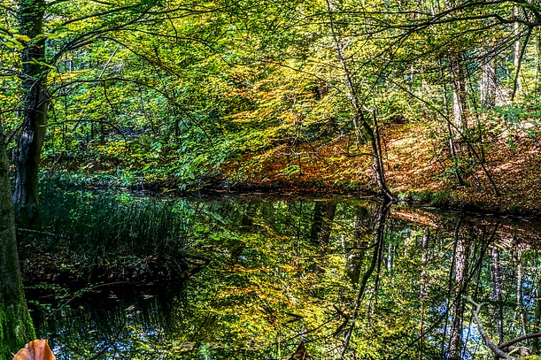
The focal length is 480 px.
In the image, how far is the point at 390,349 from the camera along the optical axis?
4.58 m

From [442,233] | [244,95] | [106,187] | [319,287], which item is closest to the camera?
[319,287]

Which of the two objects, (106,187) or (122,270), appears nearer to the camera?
(122,270)

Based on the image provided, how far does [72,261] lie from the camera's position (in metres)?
7.23

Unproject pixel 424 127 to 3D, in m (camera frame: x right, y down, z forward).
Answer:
(4.77, -1.59, 14.32)

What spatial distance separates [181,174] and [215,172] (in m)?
9.58

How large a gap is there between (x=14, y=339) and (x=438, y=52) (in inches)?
194

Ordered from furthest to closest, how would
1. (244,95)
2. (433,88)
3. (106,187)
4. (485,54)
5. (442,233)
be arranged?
(106,187) → (244,95) → (433,88) → (442,233) → (485,54)

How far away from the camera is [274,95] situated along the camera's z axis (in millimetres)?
14252

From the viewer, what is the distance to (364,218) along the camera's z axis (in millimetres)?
11533

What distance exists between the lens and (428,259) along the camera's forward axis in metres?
7.65

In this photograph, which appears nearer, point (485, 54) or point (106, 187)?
point (485, 54)

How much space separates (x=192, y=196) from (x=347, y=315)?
12.2 m

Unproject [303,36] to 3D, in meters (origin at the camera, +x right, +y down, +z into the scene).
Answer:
(0.62, -2.67, 8.79)

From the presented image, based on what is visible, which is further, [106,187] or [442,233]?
[106,187]

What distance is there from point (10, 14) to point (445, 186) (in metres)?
10.2

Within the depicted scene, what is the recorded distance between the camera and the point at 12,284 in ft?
7.56

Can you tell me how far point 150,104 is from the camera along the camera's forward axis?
8.13 metres

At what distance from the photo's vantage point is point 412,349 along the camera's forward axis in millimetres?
4528

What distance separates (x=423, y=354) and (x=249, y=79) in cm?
1102

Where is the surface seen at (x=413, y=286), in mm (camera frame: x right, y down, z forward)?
(1920, 1398, 6457)

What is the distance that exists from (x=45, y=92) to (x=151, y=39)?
56.3 inches

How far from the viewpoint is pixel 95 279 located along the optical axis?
274 inches
